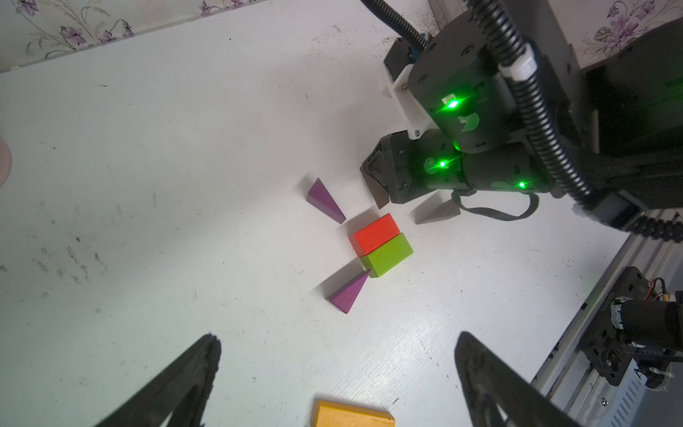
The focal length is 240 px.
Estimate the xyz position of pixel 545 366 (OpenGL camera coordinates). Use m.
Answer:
(0.306, -0.216, -0.353)

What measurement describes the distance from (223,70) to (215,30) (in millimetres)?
73

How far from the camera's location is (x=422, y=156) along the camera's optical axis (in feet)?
0.76

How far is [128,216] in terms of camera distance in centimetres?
28.0

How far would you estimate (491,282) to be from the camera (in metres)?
0.36

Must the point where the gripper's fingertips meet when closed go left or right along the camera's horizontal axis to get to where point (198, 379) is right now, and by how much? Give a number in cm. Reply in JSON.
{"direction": "left", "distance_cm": 4.8}

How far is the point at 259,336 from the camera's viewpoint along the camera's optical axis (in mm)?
278

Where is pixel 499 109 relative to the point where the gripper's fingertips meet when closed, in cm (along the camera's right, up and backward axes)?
(8.4, 10.0, -3.0)

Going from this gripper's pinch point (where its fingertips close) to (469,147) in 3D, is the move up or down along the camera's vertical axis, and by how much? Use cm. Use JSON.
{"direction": "up", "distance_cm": 8.7}

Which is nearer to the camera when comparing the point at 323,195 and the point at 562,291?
the point at 323,195

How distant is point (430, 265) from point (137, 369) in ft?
1.20

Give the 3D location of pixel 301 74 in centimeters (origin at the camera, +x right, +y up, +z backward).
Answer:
(-5.8, 20.6, -39.0)

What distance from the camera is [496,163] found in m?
0.16

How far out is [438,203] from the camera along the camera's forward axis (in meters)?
0.38

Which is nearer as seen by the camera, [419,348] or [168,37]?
[419,348]

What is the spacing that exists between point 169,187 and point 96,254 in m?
0.10

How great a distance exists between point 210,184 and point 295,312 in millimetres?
187

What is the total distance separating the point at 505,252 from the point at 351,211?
0.860 ft

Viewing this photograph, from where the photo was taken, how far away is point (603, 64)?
0.460ft

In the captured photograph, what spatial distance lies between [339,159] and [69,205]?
326 mm

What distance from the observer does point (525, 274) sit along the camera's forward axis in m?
0.38

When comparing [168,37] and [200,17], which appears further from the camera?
[200,17]

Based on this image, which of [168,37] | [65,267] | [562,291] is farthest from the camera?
[562,291]

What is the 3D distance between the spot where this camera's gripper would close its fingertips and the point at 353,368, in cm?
23.6

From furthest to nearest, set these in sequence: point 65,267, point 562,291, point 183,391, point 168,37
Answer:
point 562,291
point 168,37
point 65,267
point 183,391

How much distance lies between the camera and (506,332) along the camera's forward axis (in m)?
0.35

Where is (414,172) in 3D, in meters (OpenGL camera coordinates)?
(0.078, 0.036, -0.243)
